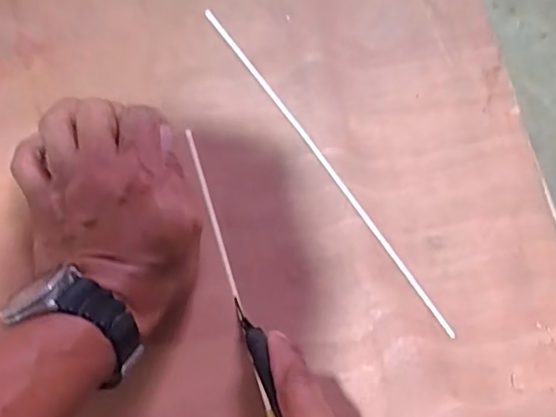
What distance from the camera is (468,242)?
0.382 meters

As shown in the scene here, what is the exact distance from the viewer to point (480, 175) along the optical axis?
0.389m

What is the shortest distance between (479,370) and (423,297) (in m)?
0.062

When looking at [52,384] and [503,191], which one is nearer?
[52,384]

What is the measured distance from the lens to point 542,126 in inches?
24.20

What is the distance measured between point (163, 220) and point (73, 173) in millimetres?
62

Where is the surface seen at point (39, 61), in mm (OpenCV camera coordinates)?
(-166, -102, 383)

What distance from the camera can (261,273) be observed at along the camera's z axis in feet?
1.224

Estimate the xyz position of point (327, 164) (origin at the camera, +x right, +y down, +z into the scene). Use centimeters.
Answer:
(3.4, -3.1, 38.2)

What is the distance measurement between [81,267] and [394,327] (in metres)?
0.208

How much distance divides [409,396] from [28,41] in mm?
357

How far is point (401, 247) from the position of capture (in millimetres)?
383

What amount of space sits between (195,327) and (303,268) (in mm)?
82

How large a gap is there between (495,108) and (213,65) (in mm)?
206

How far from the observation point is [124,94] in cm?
37.8

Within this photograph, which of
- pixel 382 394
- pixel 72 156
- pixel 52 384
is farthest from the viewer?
pixel 382 394

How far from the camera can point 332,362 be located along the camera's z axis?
37.0 centimetres

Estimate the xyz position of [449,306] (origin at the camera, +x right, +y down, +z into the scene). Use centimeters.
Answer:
(11.8, 6.7, 37.6)

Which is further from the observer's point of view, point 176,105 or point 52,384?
point 176,105

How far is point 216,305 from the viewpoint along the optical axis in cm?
35.1

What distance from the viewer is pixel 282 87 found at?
0.391m

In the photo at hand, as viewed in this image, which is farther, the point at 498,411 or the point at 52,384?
the point at 498,411

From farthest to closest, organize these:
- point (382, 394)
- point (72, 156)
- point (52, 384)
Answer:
point (382, 394) → point (72, 156) → point (52, 384)
